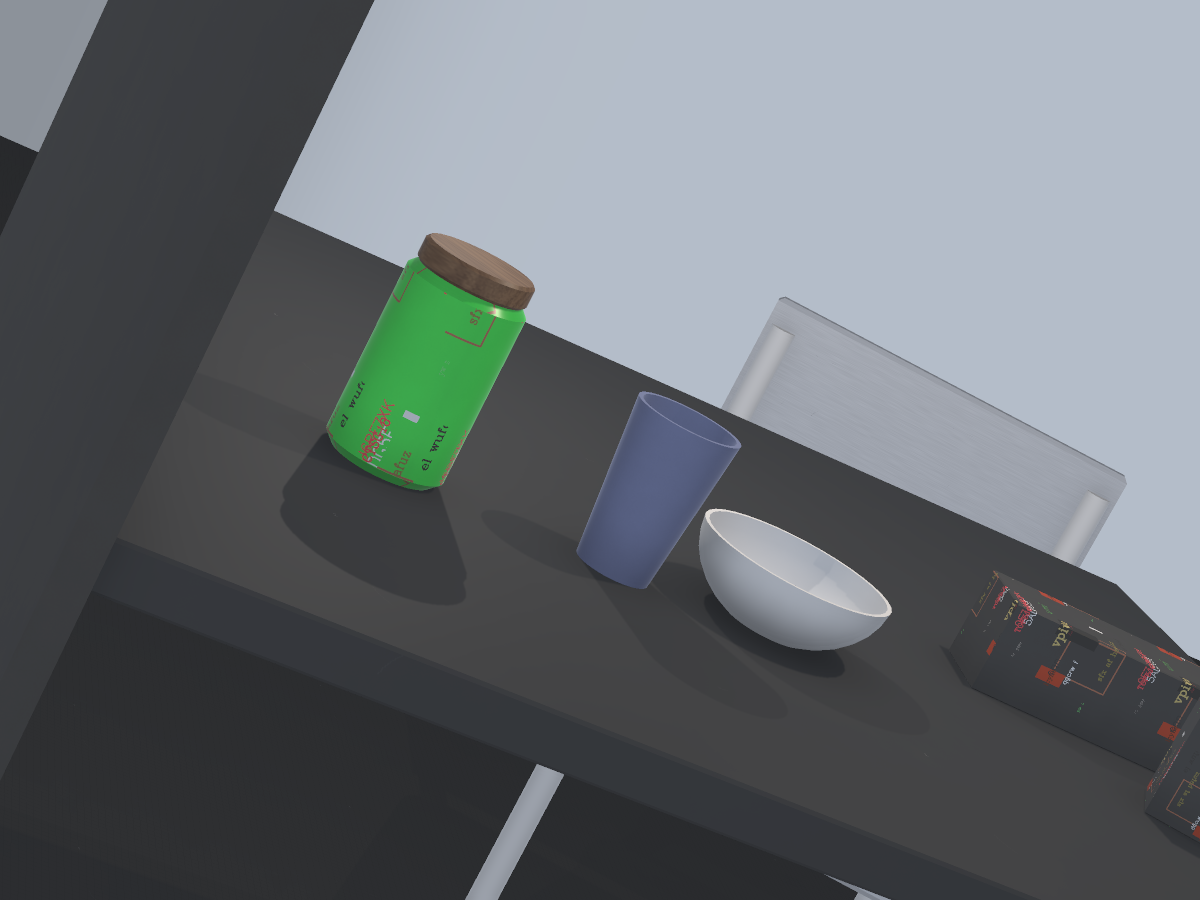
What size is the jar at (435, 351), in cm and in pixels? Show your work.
Real size ≈ 14.4 cm
Endpoints: (374, 474), (485, 252)
Size in pixels = √((485 − 374)² + (474 − 252)²) = 248 px
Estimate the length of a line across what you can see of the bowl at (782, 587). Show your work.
Real size ≈ 11.7 cm
Endpoints: (699, 541), (868, 635)
Size in pixels = √((868 − 699)² + (635 − 541)²) = 193 px
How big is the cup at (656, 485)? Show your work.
Real size ≈ 11.8 cm
Endpoints: (610, 578), (694, 410)
Size in pixels = √((694 − 610)² + (578 − 410)²) = 188 px
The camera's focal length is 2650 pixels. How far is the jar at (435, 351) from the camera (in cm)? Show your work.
Depth = focal length × real size / size in pixels = 2650 × 14.4 / 248 = 153.9 cm
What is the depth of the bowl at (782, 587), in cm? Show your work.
Depth = focal length × real size / size in pixels = 2650 × 11.7 / 193 = 160.6 cm
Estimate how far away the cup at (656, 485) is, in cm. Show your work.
Depth = focal length × real size / size in pixels = 2650 × 11.8 / 188 = 166.3 cm
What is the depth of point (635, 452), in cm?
155.6
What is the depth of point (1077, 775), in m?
1.673
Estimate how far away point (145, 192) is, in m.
1.427
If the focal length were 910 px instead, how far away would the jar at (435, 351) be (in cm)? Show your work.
Depth = focal length × real size / size in pixels = 910 × 14.4 / 248 = 52.8 cm
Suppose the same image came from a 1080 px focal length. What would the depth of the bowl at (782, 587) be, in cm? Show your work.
Depth = focal length × real size / size in pixels = 1080 × 11.7 / 193 = 65.5 cm
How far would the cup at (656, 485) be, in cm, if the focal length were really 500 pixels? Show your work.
Depth = focal length × real size / size in pixels = 500 × 11.8 / 188 = 31.4 cm
